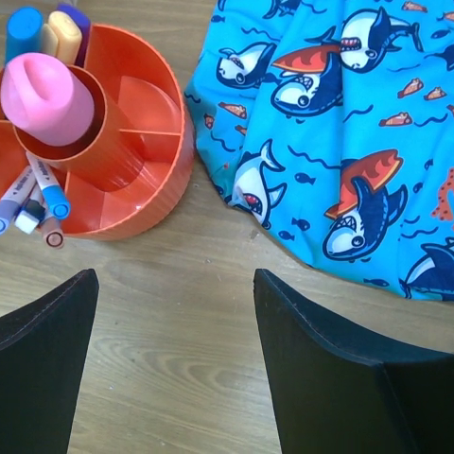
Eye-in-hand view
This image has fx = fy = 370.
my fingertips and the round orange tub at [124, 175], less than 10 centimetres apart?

No

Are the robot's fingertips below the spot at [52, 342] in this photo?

No.

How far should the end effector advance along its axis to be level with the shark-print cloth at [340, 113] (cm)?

It's 17.5 centimetres.

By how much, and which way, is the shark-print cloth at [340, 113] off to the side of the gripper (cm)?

My estimate is 12.7 centimetres to the right.

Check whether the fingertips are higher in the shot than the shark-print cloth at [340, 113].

No.

